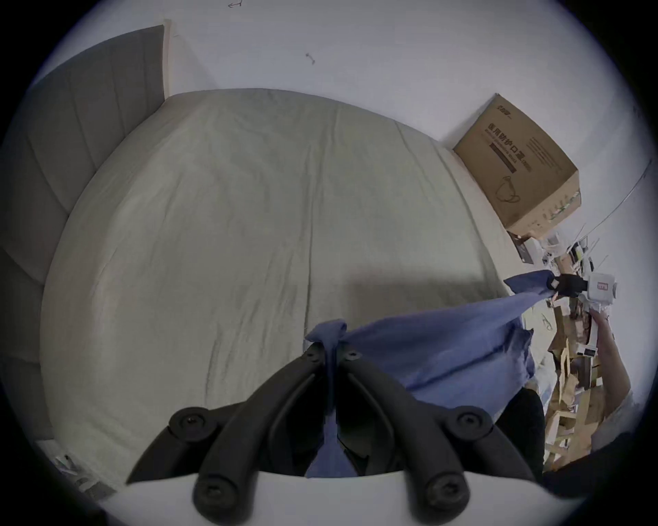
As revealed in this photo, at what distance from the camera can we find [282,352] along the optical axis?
20.6 cm

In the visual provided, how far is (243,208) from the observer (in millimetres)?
274

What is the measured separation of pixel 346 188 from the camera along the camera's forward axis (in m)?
0.363

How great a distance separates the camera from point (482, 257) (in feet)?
1.416

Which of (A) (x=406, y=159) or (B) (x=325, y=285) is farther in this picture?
(A) (x=406, y=159)

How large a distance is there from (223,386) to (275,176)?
1.092 feet

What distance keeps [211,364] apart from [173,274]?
0.406ft

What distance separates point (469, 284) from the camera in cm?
36.4

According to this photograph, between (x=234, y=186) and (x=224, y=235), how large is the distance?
0.102 metres

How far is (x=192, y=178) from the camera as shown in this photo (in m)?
0.269

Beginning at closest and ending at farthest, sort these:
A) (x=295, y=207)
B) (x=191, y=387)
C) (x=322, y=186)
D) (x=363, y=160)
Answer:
(x=191, y=387)
(x=295, y=207)
(x=322, y=186)
(x=363, y=160)

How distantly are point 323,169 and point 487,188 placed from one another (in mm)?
905

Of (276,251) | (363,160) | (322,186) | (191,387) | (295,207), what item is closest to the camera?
(191,387)

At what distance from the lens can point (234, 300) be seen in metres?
0.215

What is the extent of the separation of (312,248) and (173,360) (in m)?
0.236

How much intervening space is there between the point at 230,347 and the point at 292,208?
0.222 meters

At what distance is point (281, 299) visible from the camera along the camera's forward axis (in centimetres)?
23.4

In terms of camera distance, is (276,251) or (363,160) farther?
(363,160)

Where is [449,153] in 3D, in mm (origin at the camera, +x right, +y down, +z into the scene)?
(625, -575, 786)

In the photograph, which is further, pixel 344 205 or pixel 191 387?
pixel 344 205

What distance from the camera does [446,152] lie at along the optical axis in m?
0.775

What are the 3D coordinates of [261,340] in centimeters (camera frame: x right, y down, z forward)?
(-7.8, 8.7, 20.5)

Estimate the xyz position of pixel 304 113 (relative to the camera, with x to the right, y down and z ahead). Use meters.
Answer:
(-0.077, -0.473, 0.489)
